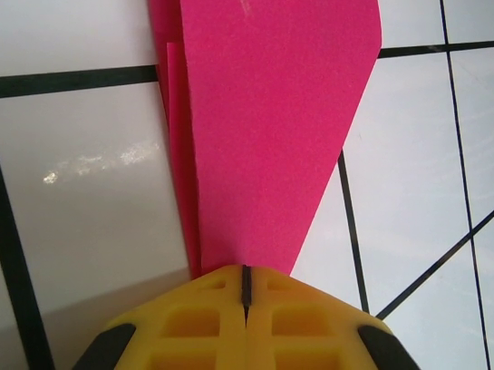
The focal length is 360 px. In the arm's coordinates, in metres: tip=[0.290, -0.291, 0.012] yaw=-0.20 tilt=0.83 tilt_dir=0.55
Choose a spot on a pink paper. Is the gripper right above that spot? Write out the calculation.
Pink paper: pixel (280, 7)
Where the gripper would land: (236, 281)
Offset right in the image ≈ 0.014 m
Offset up in the image ≈ 0.078 m
Image right, in the arm's axes = (cos(yaw), sin(yaw)) = (cos(-0.20), sin(-0.20)) = (0.980, -0.199)
Image up, in the arm's axes = (-sin(yaw), cos(yaw)) = (0.199, 0.980)
Move = offset right × image right + offset up × image up = 0.014 × (0.980, -0.199) + 0.078 × (0.199, 0.980) = (0.029, 0.074) m
Goal = tip + move = (0.290, -0.291) + (0.029, 0.074) = (0.319, -0.217) m
Distance to move = √(0.029² + 0.074²) = 0.079 m
Lined up (within 0.02 m)? 0.079 ≥ 0.02, so no
